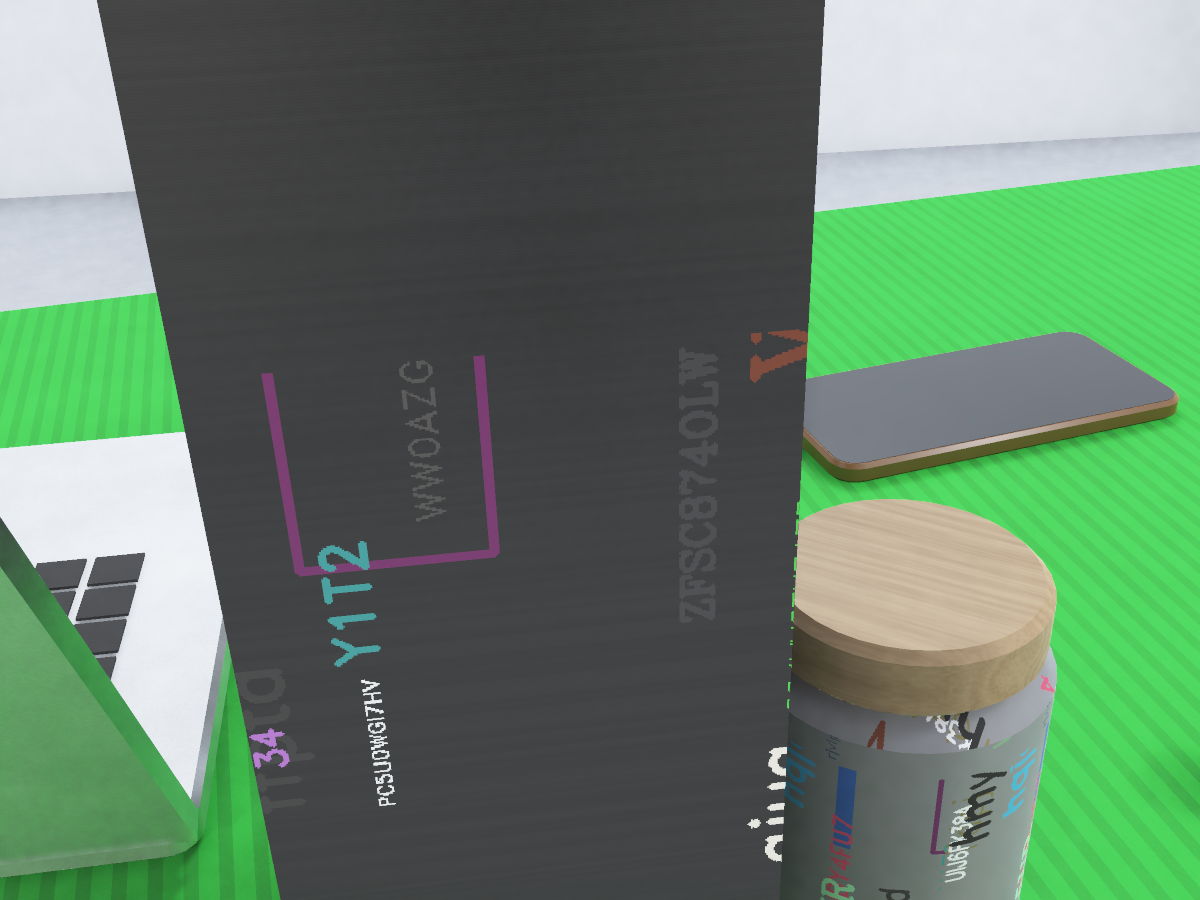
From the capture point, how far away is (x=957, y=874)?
260mm

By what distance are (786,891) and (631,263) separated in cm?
19.7

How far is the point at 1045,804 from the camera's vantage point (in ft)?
1.168

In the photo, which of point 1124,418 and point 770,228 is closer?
point 770,228

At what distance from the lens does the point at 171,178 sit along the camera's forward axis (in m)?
0.106

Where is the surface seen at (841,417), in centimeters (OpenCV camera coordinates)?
(9.6, -1.3, 53.2)

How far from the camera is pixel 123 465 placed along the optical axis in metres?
0.507

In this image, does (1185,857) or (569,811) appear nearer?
(569,811)

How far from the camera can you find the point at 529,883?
0.485 feet

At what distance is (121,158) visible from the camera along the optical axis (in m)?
3.068

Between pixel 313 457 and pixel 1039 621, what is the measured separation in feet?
0.550

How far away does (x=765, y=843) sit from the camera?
0.491 feet

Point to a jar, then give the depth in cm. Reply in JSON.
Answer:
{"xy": [914, 705], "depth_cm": 24.2}

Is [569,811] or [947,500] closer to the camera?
[569,811]

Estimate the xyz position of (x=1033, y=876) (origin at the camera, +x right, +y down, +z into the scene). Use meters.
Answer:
(0.108, 0.106, 0.335)

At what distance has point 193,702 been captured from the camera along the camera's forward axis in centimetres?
38.4

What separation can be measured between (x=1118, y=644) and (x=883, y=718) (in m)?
0.200

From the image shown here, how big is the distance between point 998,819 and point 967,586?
1.79 inches
